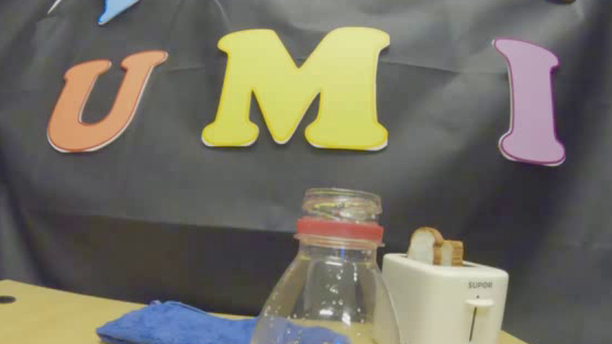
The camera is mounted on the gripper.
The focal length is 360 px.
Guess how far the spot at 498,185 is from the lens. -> 22.7 in
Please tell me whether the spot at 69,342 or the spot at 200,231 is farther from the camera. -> the spot at 200,231
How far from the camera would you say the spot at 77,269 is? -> 26.4 in
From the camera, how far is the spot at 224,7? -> 31.3 in
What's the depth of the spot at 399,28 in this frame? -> 27.3 in
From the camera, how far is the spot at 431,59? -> 25.9 in
